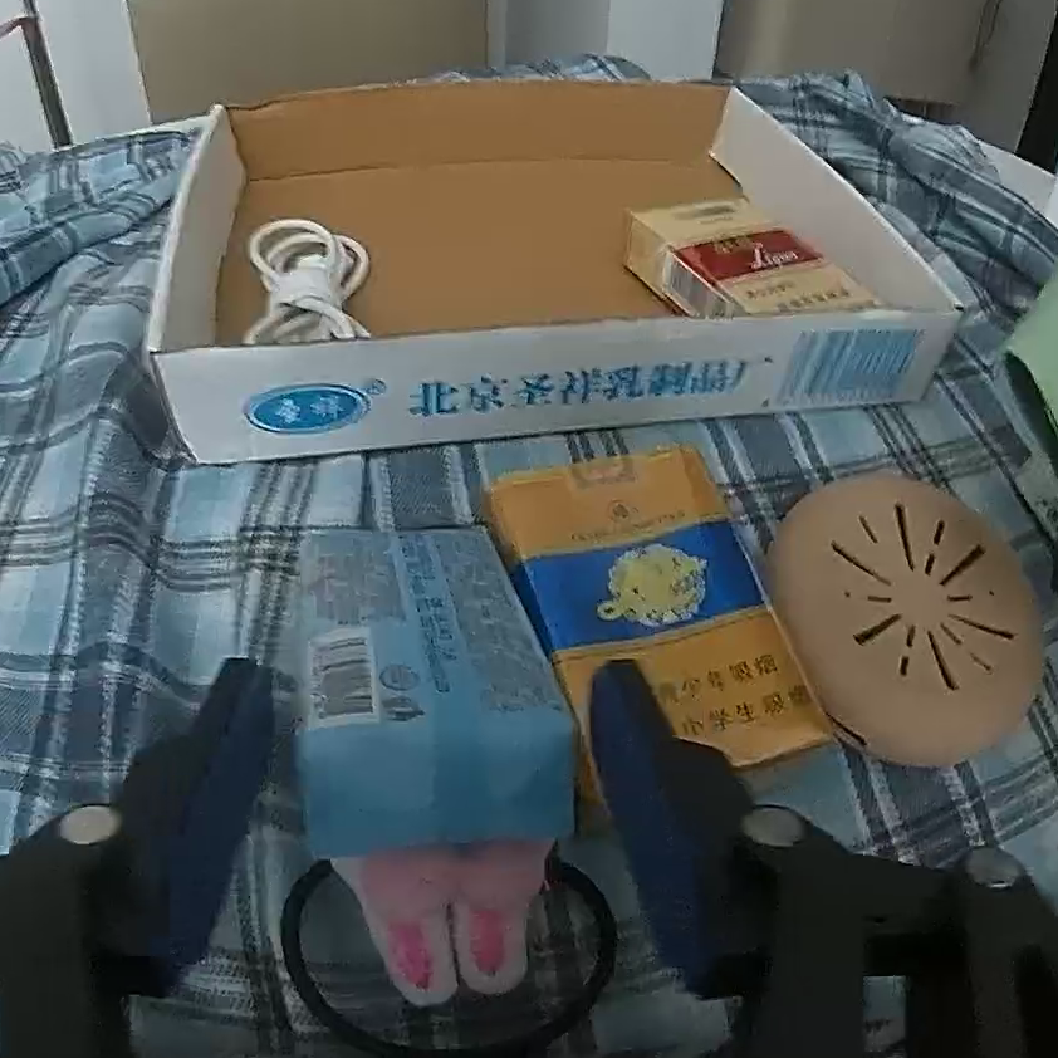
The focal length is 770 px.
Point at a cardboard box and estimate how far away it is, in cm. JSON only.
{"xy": [490, 199], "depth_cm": 31.0}
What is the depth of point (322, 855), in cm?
10.5
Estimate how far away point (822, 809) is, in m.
0.141
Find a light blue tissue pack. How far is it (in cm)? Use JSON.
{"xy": [434, 720], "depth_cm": 10.8}
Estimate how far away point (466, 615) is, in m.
0.134
